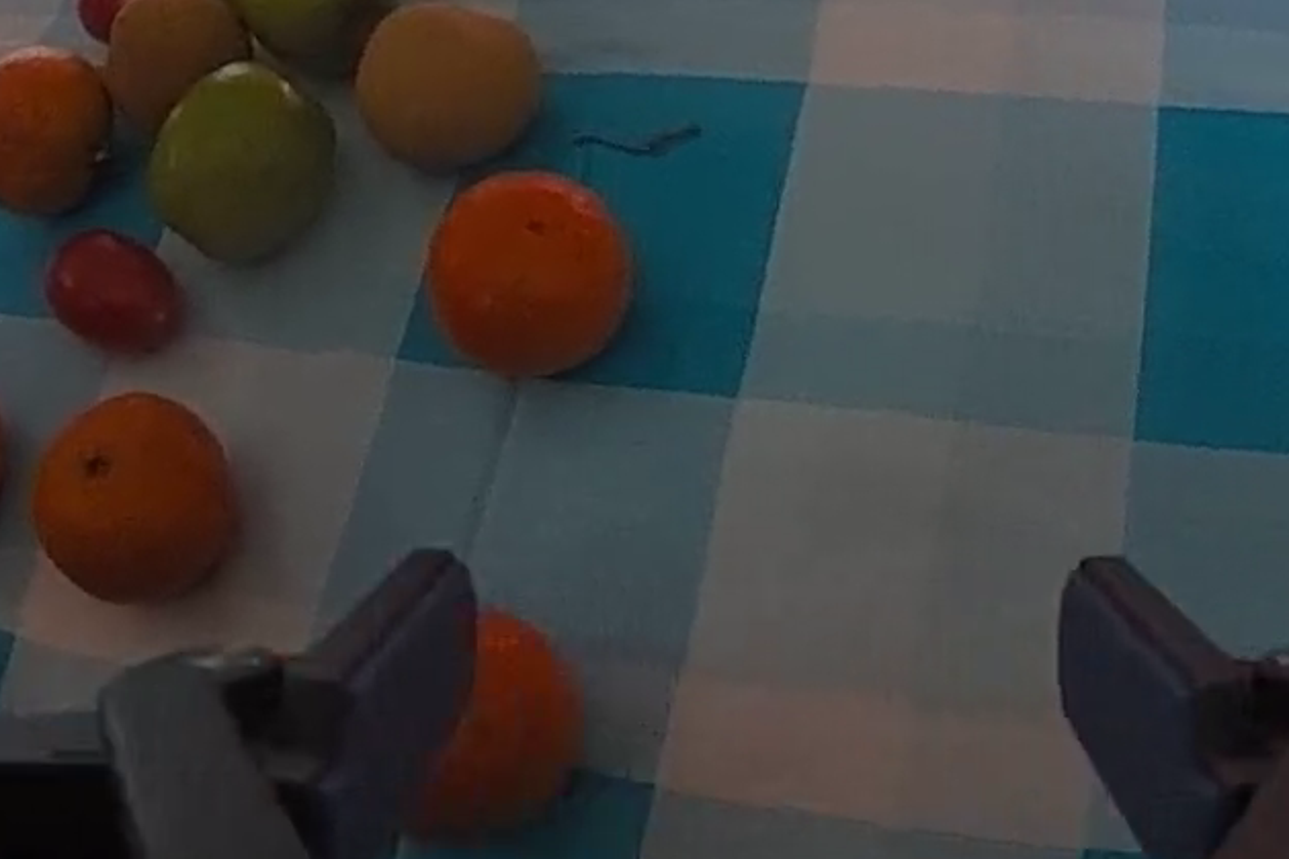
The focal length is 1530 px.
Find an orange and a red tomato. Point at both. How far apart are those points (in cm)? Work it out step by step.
Orange: at (525, 259), depth ≈ 22.0 cm
Red tomato: at (103, 285), depth ≈ 24.4 cm
Gap across the image ≈ 7.8 cm
Depth gap = 24.4 - 22.0 = 2.4 cm
Total distance = √(gap across the image² + depth gap²) = √(7.8² + 2.4²) = 8.2 cm
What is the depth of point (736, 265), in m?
0.239
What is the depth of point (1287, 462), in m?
0.205
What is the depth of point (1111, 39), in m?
0.248
